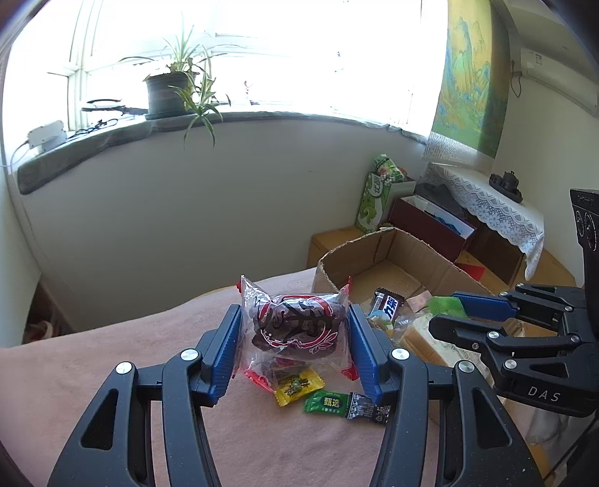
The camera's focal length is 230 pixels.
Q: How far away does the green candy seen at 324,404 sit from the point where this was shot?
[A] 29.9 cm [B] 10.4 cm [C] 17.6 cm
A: C
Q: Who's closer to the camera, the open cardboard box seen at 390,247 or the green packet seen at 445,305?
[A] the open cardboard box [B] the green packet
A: B
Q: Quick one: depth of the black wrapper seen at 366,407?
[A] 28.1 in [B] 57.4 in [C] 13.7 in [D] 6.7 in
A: D
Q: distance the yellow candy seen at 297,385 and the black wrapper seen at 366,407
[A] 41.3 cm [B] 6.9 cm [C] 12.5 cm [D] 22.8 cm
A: B
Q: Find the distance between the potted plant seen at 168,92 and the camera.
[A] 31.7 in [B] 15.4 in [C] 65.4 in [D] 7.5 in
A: B
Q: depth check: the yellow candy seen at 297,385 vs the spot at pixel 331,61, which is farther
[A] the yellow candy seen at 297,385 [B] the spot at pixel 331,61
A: B
